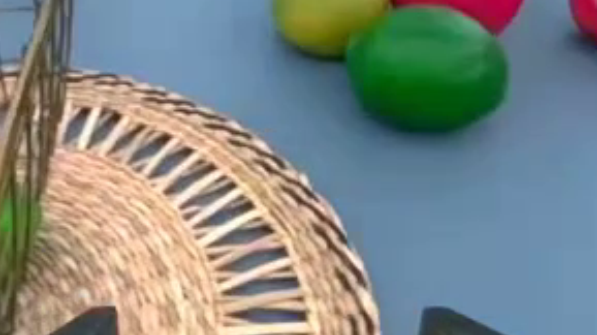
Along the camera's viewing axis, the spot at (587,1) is 18 in out.
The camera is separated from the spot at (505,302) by 12 in.
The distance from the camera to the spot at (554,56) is 18 in.
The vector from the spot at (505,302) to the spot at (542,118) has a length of 6 in.
